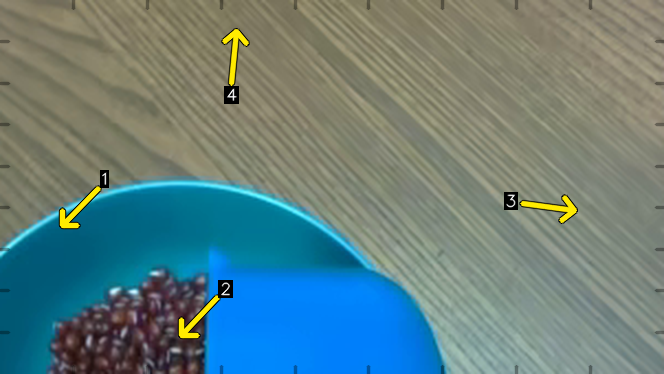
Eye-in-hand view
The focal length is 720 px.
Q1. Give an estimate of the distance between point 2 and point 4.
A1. They're about 17.9 cm apart.

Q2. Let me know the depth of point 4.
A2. Its depth is about 37.8 cm.

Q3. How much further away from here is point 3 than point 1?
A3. That's about 12.0 cm.

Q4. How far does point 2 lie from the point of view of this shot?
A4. 26.3 cm from the camera.

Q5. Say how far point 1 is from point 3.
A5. Just about 23.6 cm.

